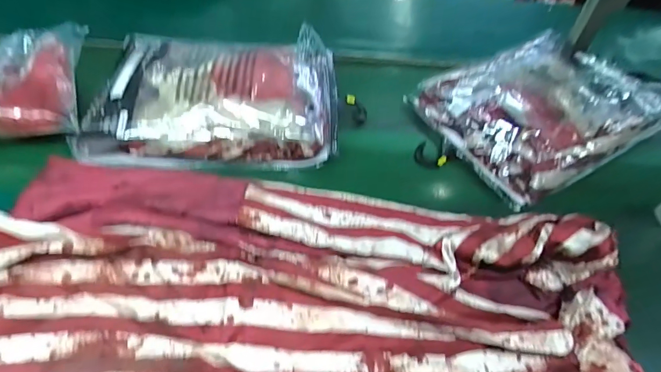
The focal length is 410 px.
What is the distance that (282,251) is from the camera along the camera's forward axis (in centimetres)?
50.4

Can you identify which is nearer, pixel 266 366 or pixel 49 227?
pixel 266 366

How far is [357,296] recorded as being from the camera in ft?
1.48

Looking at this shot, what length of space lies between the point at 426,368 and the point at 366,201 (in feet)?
0.75

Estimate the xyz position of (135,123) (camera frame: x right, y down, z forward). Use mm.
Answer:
(-301, -96, 642)

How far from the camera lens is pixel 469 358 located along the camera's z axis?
18.04 inches

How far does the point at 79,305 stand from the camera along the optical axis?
496 mm

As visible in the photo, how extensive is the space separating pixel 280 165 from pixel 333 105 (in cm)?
15.1

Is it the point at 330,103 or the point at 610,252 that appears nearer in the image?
the point at 610,252

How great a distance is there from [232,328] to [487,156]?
1.614 feet

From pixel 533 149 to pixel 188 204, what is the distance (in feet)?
1.78

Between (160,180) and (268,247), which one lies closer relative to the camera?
(268,247)

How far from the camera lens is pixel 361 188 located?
2.515ft

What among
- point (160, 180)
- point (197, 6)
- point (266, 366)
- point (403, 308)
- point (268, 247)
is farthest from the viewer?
point (197, 6)

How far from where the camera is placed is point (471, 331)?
1.464 ft

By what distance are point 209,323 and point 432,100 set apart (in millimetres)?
556

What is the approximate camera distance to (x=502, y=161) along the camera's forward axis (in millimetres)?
666

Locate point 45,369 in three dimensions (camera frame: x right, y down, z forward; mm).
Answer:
(-300, 193, 448)

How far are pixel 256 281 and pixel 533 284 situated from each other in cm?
36.4

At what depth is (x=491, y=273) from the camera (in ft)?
1.80

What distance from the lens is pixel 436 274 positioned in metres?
0.49

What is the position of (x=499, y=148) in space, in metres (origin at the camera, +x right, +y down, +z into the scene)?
(0.286, -0.063, 0.673)

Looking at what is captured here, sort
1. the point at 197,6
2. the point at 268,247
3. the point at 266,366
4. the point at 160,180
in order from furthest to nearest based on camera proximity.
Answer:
the point at 197,6
the point at 160,180
the point at 268,247
the point at 266,366
